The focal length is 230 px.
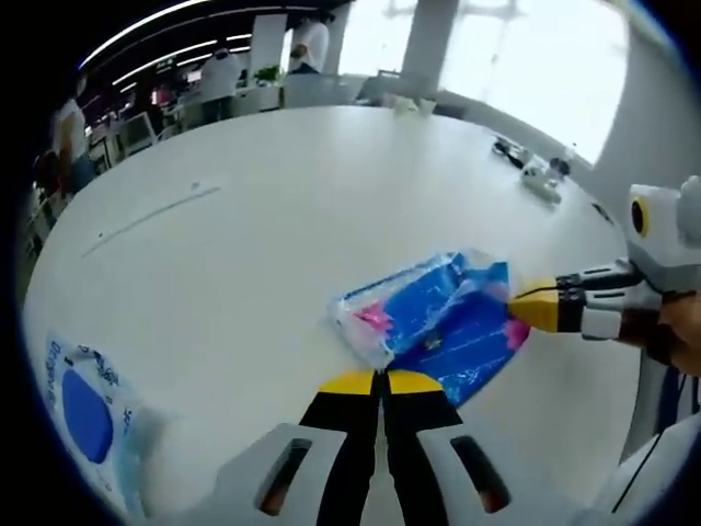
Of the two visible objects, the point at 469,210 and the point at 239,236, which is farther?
the point at 469,210

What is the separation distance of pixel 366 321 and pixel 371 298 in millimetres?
22

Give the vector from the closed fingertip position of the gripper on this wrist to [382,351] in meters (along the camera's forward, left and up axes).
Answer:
(0.007, -0.008, 0.003)

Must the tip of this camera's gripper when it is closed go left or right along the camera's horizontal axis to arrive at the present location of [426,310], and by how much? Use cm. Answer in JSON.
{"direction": "right", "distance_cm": 4.0}

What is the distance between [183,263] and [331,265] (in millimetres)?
146

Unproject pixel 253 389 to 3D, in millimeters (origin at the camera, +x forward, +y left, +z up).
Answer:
(114, 73, -72)

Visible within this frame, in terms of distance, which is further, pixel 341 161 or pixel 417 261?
pixel 341 161

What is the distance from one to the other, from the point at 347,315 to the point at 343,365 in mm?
33

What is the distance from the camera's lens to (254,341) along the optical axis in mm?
136

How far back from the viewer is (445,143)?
551mm

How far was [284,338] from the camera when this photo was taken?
142mm

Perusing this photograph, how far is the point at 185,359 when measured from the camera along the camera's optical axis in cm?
11.2

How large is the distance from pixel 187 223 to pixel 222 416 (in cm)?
21.5

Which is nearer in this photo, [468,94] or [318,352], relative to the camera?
[318,352]

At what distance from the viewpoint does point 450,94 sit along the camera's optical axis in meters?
1.77

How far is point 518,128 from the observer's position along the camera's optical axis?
1.42 meters

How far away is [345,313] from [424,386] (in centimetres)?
7.7

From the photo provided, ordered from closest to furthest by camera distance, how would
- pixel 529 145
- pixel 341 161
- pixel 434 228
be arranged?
pixel 434 228
pixel 341 161
pixel 529 145

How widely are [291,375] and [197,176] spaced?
1.147 feet

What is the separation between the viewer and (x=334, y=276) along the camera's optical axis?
18.4cm

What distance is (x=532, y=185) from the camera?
45.7 centimetres

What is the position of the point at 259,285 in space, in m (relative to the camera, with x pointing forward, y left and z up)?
(0.166, 0.089, -0.012)

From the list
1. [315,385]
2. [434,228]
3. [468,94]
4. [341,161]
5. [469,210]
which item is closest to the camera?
[315,385]

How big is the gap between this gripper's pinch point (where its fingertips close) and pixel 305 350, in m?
0.04

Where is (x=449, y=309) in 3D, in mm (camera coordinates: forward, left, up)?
(149, -51, -26)

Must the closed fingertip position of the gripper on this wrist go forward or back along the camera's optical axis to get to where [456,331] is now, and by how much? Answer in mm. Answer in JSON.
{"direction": "forward", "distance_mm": 27}

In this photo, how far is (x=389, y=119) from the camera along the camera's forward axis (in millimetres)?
649
